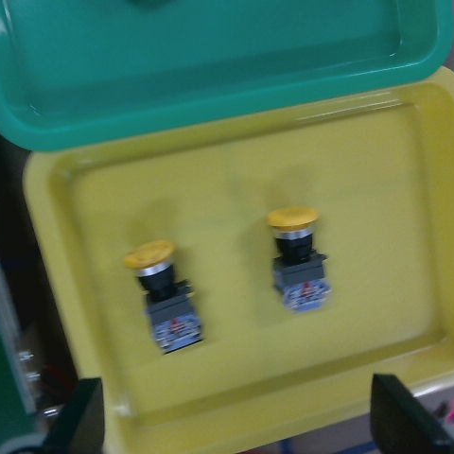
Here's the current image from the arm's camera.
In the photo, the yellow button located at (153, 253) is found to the left of the gripper.
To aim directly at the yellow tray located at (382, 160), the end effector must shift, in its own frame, up.
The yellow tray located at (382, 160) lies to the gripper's right.
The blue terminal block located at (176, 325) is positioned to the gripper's left.
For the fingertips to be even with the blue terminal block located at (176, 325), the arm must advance 0.150 m.
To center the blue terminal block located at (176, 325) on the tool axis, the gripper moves 0.031 m left and 0.026 m down.
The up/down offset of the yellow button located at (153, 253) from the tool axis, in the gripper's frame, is 0.028 m up.
